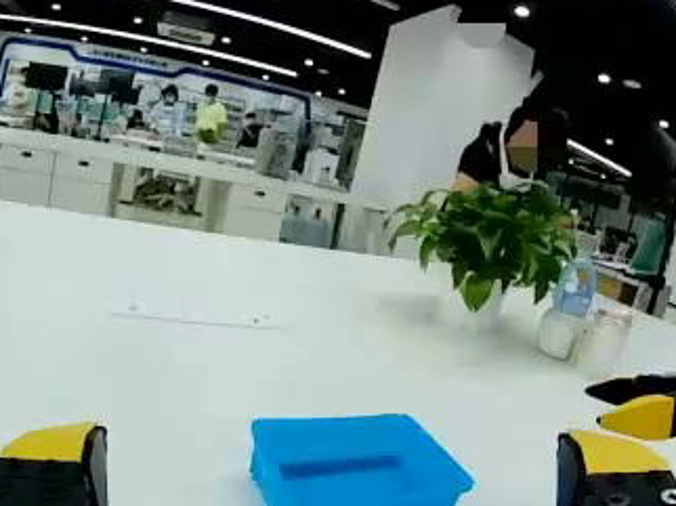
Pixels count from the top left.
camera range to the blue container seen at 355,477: 0.39 m
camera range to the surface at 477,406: 0.58 m
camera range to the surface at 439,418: 0.54 m
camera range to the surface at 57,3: 4.51 m
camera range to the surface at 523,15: 2.90 m
